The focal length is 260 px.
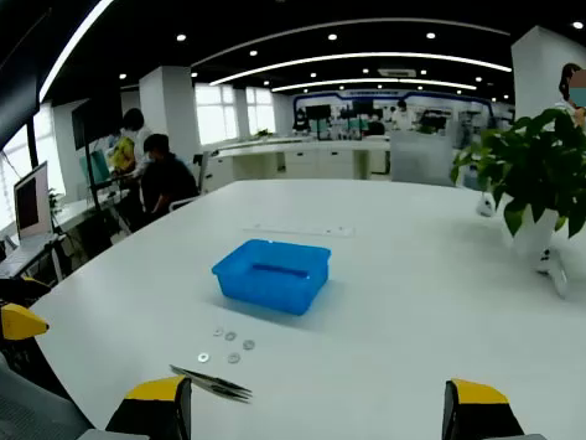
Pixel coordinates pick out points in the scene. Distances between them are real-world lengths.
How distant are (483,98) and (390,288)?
598.0 centimetres

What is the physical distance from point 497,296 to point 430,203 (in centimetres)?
48.9

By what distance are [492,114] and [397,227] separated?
5.29m

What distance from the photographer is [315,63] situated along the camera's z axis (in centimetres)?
506.4

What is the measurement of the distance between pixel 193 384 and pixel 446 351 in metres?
0.31

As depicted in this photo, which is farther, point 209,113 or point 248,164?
point 209,113

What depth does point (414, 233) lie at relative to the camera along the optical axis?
0.57m

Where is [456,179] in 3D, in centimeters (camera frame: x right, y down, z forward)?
(39.5, -11.3, 54.9)

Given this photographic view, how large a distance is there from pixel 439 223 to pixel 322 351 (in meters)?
0.50

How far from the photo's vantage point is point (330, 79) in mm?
5405

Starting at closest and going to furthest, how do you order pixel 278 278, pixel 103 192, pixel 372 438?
pixel 372 438, pixel 278 278, pixel 103 192

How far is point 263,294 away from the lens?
373 millimetres

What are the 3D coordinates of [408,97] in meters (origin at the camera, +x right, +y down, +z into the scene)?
(2.363, -2.716, 4.801)

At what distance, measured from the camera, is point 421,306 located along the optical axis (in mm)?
337

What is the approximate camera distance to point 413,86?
185.08 inches

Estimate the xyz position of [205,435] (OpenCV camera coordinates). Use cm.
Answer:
(-9.6, 21.0, 18.6)

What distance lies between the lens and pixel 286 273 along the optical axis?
1.510 ft

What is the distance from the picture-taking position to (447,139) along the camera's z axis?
60.16 inches

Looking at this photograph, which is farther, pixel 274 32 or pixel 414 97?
pixel 414 97

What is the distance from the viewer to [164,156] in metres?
1.97

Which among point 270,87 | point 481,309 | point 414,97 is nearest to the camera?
point 481,309

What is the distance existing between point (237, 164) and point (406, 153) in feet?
7.66

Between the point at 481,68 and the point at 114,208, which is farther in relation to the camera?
the point at 481,68
